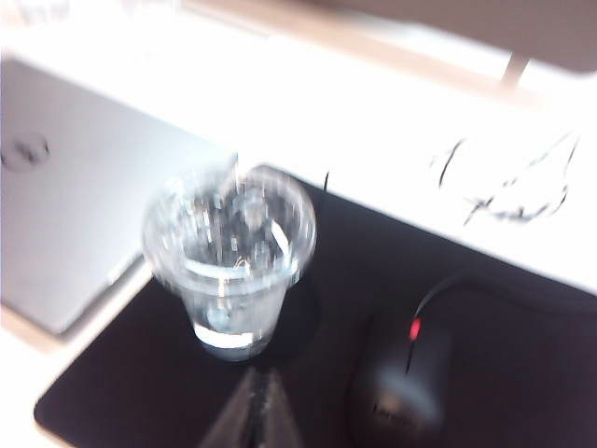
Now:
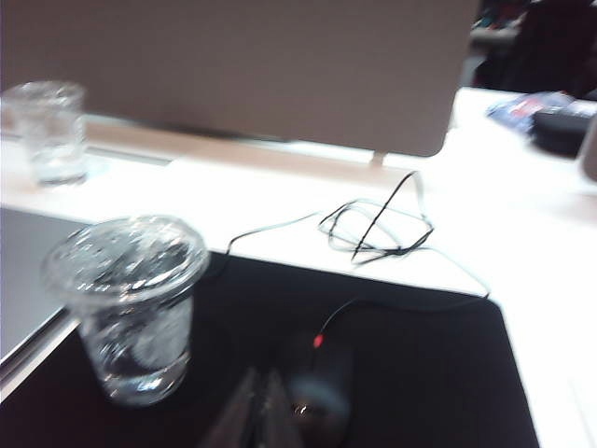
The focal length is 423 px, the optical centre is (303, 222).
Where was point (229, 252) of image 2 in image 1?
[326, 187]
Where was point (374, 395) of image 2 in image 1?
[465, 399]
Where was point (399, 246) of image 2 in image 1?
[521, 210]
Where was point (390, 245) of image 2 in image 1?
[510, 207]
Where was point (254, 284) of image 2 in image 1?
[349, 232]
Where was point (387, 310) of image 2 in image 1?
[495, 295]
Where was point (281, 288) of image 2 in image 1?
[377, 244]
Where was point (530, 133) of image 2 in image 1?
out of view
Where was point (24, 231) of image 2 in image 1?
[121, 127]
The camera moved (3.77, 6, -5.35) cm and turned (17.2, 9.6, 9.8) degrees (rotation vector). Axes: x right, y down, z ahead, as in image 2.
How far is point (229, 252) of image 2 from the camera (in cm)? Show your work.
Match in image 1: (326, 187)
Lens distortion: small
Without the rotation = (326, 187) rotated by (-17.2, -9.6, -9.8) degrees = (259, 318)
Parallax in y = 318 − 252 = 66 px
Pixels from centre = 318 − 222 = 96 px
Depth = (focal length × move down − pixels from centre × move ahead) / parallax = (423 × 6 − 96 × (-5.35)) / 66 = (2538 − (-513.6)) / 66 = 3051.6 / 66 = 46.2 cm
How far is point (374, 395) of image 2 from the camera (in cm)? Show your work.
Match in image 1: (465, 399)
Lens distortion: small
Without the rotation = (465, 399) rotated by (-17.2, -9.6, -9.8) degrees = (451, 527)
Parallax in y = 527 − 395 = 132 px
Pixels from centre = 527 − 222 = 305 px
Depth = (focal length × move down − pixels from centre × move ahead) / parallax = (423 × 6 − 305 × (-5.35)) / 132 = (2538 − (-1631.75)) / 132 = 4169.75 / 132 = 31.6 cm
